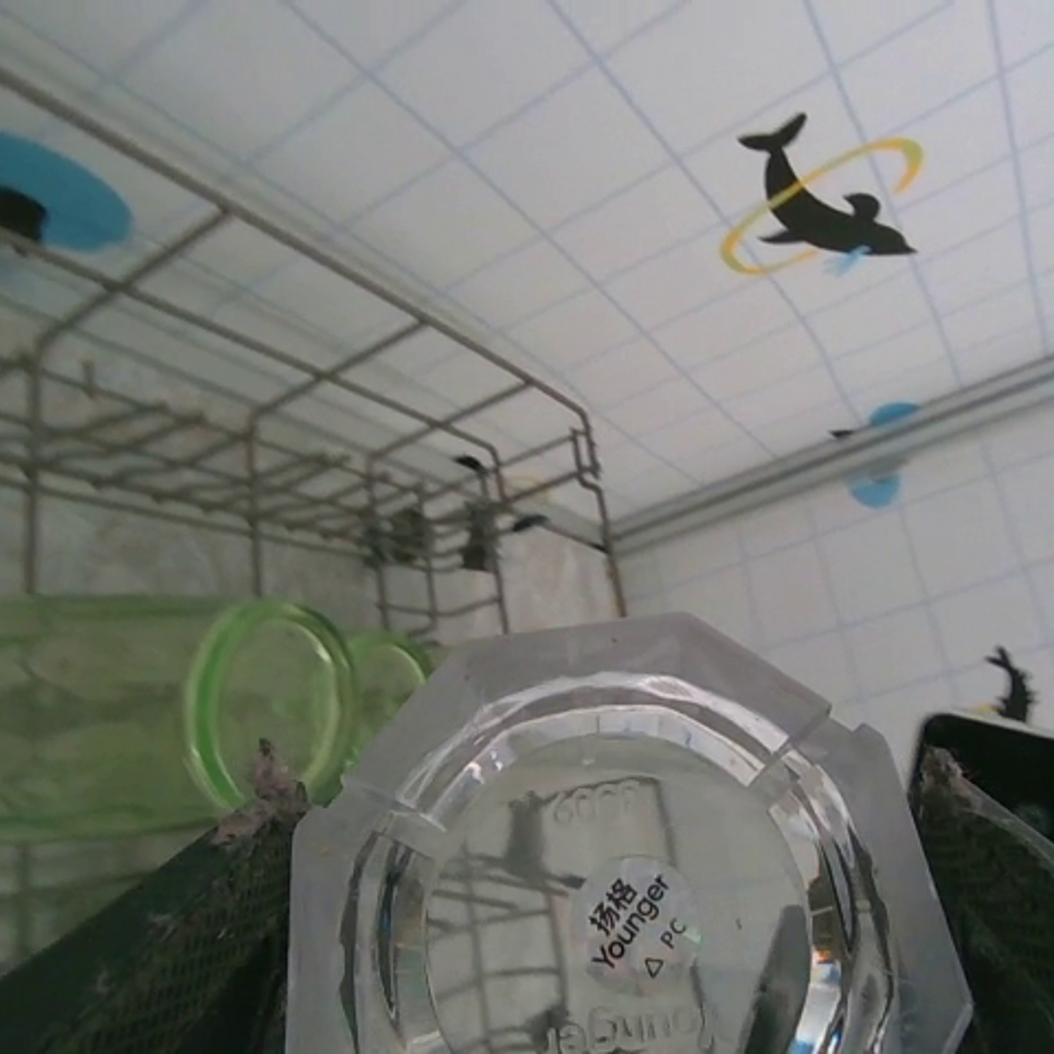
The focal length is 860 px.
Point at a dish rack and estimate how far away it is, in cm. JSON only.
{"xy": [93, 405], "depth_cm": 42.3}
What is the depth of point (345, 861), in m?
0.09
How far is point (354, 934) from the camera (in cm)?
8.6
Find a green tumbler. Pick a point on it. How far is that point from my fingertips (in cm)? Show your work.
Where the fingertips would meet: pixel (613, 827), depth ≈ 9.6 cm
Green tumbler: pixel (60, 714), depth ≈ 23.5 cm
Forward = object depth − fingertip depth = 23.5 − 9.6 = 13.9 cm
Right of the fingertips ≈ -15.1 cm
Down from the fingertips ≈ 1.8 cm
Straight-line distance = √(forward² + right² + down²) = √(13.9² + (-15.1)² + 1.8²) = 20.6 cm
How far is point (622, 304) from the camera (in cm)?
57.2
